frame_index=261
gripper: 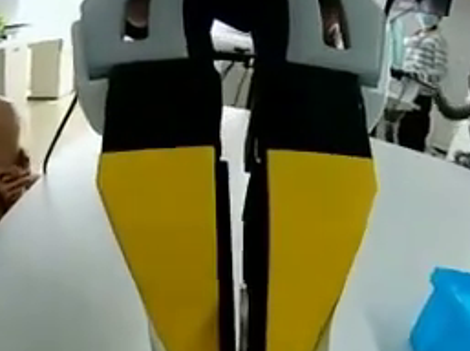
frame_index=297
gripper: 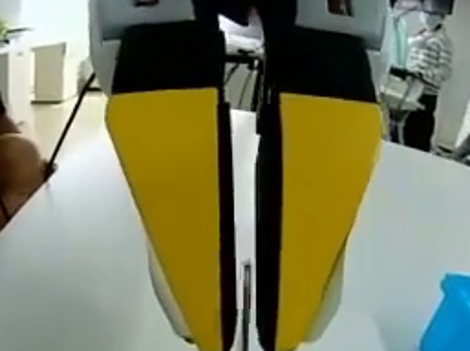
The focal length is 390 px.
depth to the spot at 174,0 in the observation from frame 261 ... 8.6 cm
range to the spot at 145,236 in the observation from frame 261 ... 6.2 cm
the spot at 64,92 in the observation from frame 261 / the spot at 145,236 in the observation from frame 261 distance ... 450.7 cm
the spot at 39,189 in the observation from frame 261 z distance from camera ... 33.0 cm
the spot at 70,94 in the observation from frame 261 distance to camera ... 412.5 cm
